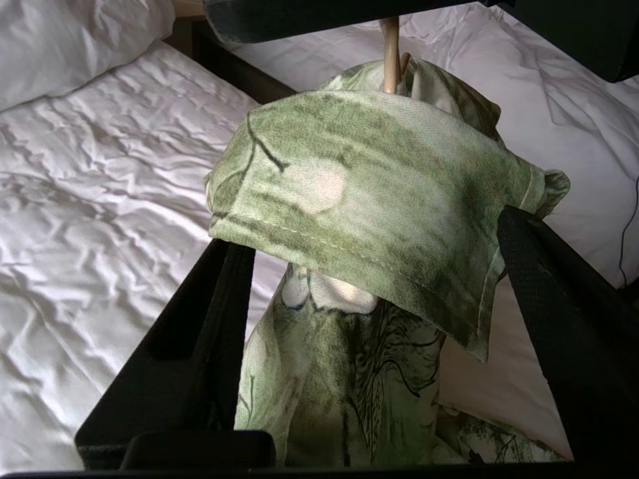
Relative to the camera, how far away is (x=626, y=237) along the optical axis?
40.14 inches

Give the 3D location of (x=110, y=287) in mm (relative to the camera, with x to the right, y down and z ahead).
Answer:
(-259, 59, 538)

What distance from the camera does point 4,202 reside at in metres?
0.613

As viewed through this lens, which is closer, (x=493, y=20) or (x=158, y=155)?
(x=158, y=155)

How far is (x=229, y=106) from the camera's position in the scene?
914 mm

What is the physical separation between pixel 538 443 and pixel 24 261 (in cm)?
64.6

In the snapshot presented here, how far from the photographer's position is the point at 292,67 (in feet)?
5.333

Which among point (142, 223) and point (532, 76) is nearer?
point (142, 223)

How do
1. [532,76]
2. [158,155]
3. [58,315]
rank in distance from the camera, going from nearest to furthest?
1. [58,315]
2. [158,155]
3. [532,76]

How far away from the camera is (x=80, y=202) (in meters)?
0.636

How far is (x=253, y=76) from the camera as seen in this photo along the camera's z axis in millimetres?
1805

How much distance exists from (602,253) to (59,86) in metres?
1.266

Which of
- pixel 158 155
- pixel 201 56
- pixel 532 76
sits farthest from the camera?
pixel 201 56

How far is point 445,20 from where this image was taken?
1409mm

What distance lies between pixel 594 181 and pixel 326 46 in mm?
949

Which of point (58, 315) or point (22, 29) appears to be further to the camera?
point (22, 29)

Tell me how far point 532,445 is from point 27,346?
554mm

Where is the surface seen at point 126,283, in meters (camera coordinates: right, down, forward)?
(-0.243, 0.055, 0.546)

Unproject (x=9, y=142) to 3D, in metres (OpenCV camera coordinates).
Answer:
(-0.507, -0.159, 0.718)

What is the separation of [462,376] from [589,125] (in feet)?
2.900

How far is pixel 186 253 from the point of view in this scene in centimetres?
59.3

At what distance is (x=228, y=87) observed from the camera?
3.302 ft

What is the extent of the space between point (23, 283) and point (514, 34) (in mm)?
1356
